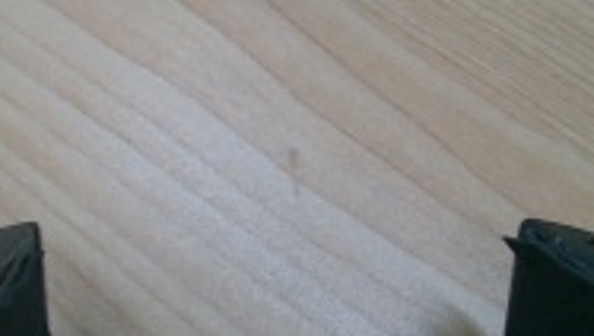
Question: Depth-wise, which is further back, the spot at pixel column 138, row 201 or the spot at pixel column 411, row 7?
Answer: The spot at pixel column 411, row 7

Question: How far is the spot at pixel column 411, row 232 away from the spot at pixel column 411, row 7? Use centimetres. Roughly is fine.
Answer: Around 5 cm

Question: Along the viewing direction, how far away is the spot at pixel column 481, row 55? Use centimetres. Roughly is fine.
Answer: Around 14 cm

